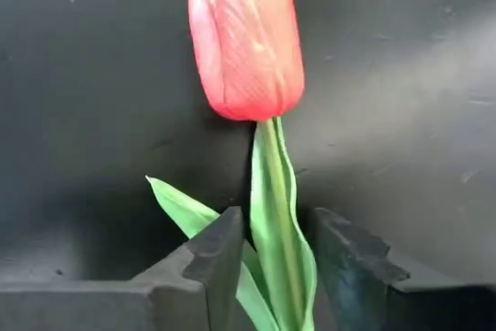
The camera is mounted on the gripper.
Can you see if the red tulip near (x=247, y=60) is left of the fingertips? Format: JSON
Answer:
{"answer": true}
